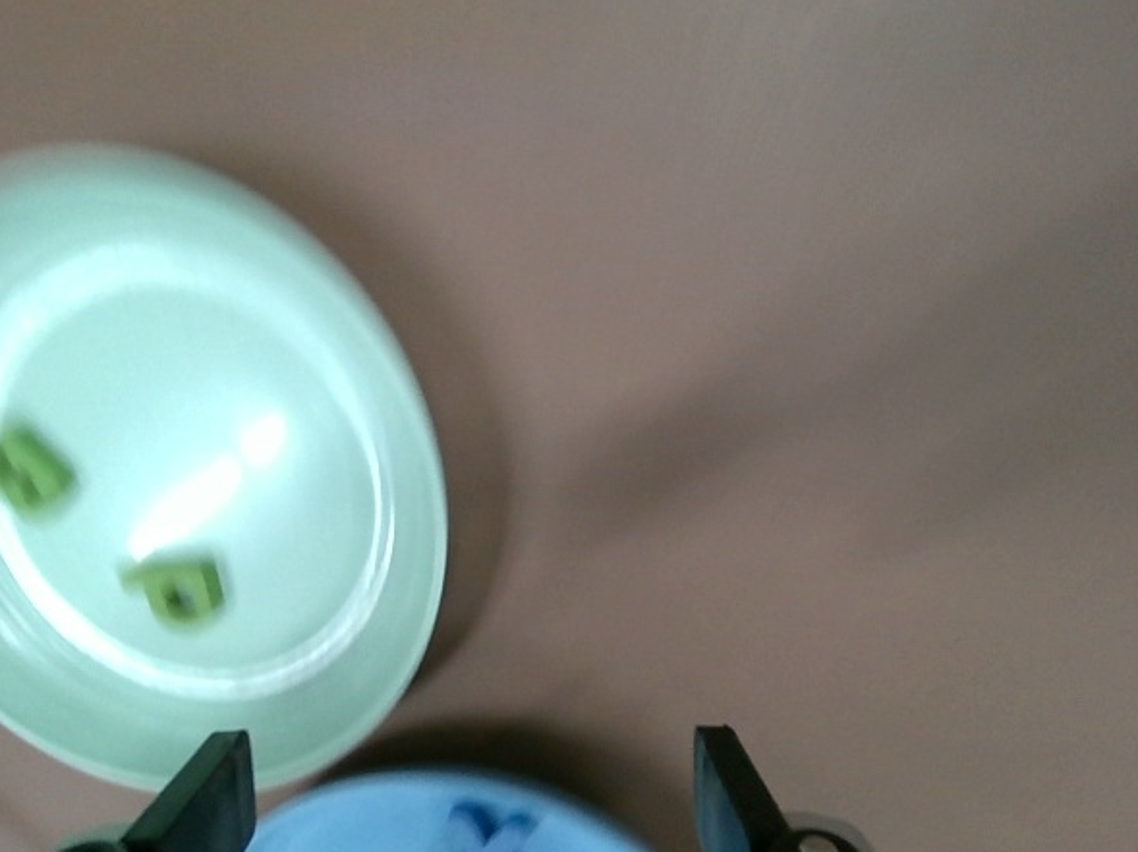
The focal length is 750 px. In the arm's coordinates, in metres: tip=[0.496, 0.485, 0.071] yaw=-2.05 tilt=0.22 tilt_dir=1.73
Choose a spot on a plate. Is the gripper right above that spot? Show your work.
Plate: pixel (174, 499)
Spot straight below the gripper: (529, 600)
Offset right in the picture ≈ -0.107 m
Offset up in the picture ≈ 0.034 m
Picture right, in the arm's axes = (cos(yaw), sin(yaw)) = (cos(-2.05), sin(-2.05)) = (-0.461, -0.887)
Picture up, in the arm's axes = (-sin(yaw), cos(yaw)) = (0.887, -0.461)
Move = offset right × picture right + offset up × picture up = -0.107 × (-0.461, -0.887) + 0.034 × (0.887, -0.461) = (0.079, 0.079) m
New position = tip + move = (0.496, 0.485) + (0.079, 0.079) = (0.575, 0.564) m
Distance to move = √(0.079² + 0.079²) = 0.112 m
Lined up (within 0.02 m)? 0.112 ≥ 0.02, so no
